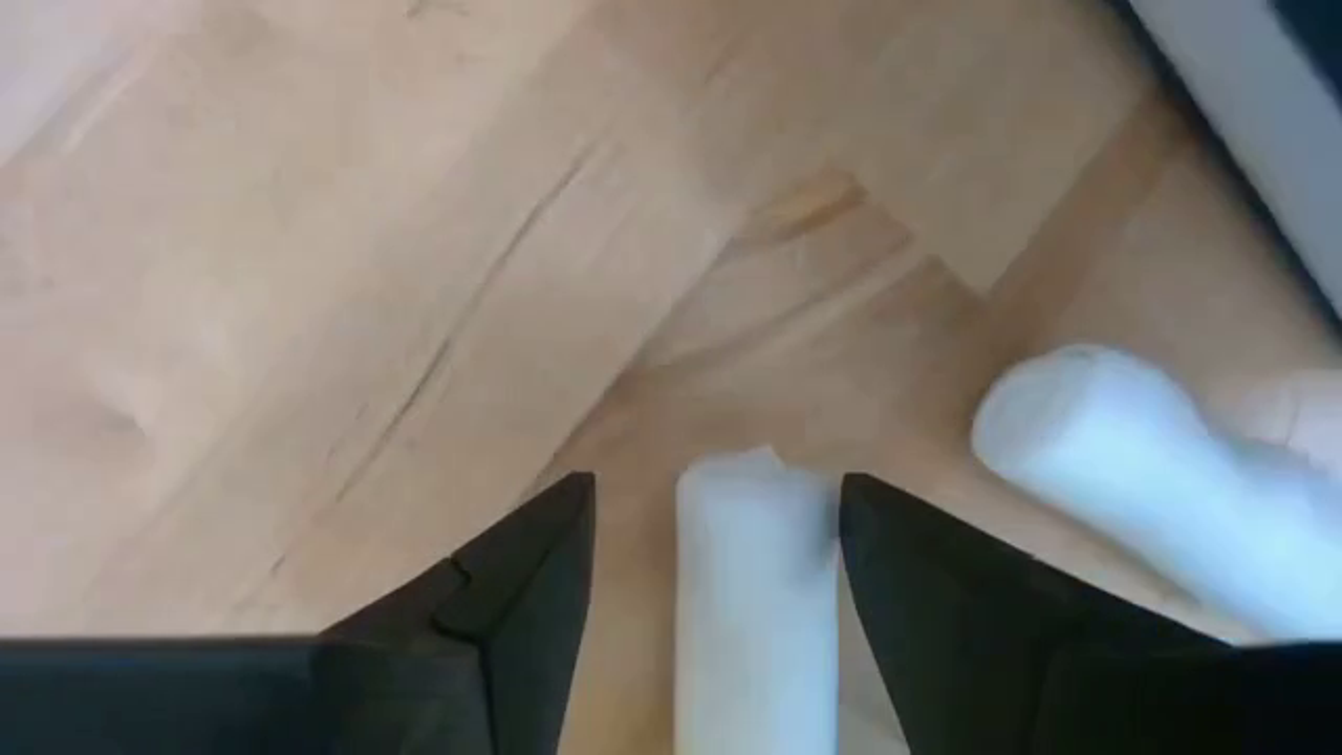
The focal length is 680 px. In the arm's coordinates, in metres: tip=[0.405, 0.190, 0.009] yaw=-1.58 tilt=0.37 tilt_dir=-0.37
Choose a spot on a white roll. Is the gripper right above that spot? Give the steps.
White roll: pixel (758, 514)
Going straight down, the gripper lands at: (716, 486)
Offset right in the image ≈ 0.007 m
Offset up in the image ≈ -0.005 m
Image right, in the arm's axes = (cos(yaw), sin(yaw)) = (cos(-1.58), sin(-1.58)) = (-0.009, -1.000)
Image up, in the arm's axes = (-sin(yaw), cos(yaw)) = (1.000, -0.009)
Move = offset right * image right + offset up * image up = 0.007 * (-0.009, -1.000) + (-0.005) * (1.000, -0.009) = (-0.005, -0.007) m
New position = tip + move = (0.405, 0.190) + (-0.005, -0.007) = (0.400, 0.183) m
Length of the move = sqrt((-0.005)^2 + (-0.007)^2) = 0.009 m
Lined up (within 0.02 m)? 0.009 < 0.02, so yes
